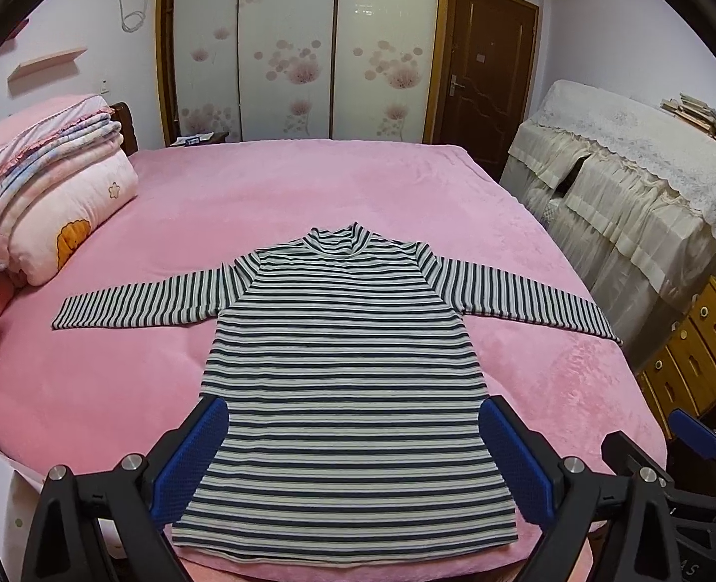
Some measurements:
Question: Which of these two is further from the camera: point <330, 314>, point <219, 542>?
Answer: Point <330, 314>

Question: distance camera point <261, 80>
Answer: 70.9 in

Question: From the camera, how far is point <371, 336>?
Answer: 19.4 in

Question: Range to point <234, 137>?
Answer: 82.7 in

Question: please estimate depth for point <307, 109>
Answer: 78.1 in

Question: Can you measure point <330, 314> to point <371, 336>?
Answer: 3.2 in

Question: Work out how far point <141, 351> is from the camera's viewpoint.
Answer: 17.0 in

